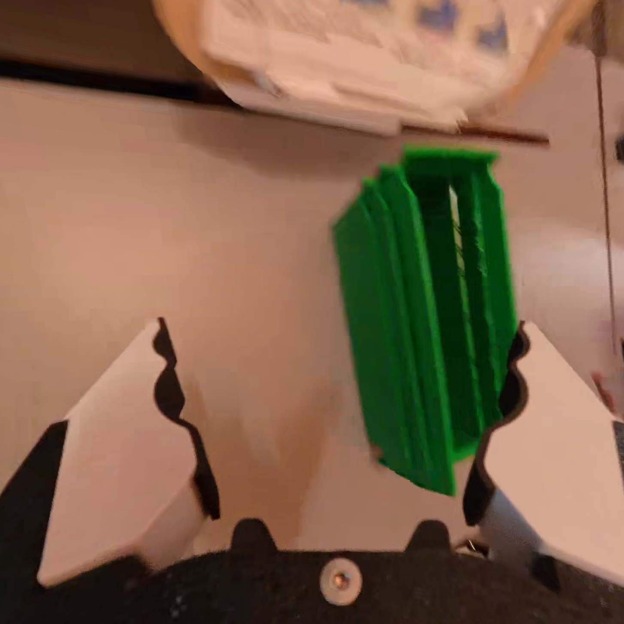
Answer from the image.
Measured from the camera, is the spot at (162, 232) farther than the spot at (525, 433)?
Yes.
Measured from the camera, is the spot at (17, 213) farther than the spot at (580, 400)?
Yes.
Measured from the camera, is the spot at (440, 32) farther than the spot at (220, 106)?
No.
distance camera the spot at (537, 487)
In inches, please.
2.4 inches.
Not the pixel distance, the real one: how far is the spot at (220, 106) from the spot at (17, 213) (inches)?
8.0 inches.
